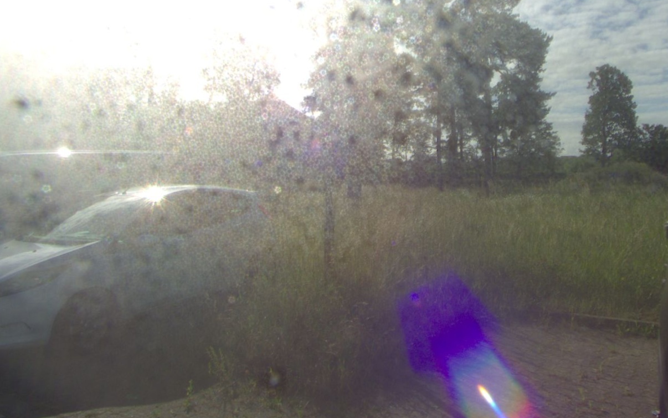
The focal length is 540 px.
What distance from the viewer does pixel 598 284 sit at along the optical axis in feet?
20.9

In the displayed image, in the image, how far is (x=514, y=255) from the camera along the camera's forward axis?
7061 millimetres

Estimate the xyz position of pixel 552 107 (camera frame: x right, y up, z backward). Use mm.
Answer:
(19287, 8570, -46862)

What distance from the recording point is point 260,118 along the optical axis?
2440 inches

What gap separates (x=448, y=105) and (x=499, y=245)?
51.9m

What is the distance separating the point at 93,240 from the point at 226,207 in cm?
211

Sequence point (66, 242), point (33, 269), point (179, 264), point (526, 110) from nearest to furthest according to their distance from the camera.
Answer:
point (33, 269)
point (66, 242)
point (179, 264)
point (526, 110)

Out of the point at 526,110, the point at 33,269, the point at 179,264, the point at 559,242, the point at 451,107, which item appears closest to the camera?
the point at 33,269

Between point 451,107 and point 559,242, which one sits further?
point 451,107

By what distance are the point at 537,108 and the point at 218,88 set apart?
41633mm

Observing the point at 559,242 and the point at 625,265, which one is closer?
the point at 625,265

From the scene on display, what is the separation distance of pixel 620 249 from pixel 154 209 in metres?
5.49

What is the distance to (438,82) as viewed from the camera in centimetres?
5691

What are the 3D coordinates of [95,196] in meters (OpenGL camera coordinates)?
(-2.84, 0.15, -6.62)

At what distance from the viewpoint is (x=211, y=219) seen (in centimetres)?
661

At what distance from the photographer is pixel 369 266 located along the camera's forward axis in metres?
5.69

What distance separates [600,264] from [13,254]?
6672 mm

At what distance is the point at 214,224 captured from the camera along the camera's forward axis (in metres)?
6.59

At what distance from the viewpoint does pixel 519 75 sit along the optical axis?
47908 millimetres

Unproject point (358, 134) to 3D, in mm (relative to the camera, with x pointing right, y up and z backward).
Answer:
(841, 2383, -18125)

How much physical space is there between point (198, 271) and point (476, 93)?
1876 inches

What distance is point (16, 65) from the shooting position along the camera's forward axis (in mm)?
27524

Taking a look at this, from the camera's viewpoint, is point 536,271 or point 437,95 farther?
point 437,95
